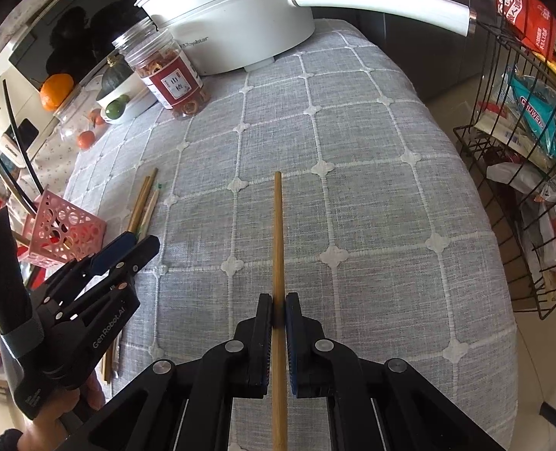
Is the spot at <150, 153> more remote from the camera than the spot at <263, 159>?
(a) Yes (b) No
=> (a) Yes
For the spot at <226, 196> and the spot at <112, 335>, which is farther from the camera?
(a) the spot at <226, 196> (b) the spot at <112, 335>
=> (a) the spot at <226, 196>
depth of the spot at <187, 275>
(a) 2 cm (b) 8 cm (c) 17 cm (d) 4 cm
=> (c) 17 cm
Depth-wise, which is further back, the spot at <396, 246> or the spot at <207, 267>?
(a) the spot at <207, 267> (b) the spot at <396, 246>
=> (a) the spot at <207, 267>
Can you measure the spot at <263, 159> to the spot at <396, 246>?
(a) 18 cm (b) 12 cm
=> (b) 12 cm
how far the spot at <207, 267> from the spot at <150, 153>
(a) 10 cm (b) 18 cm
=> (b) 18 cm
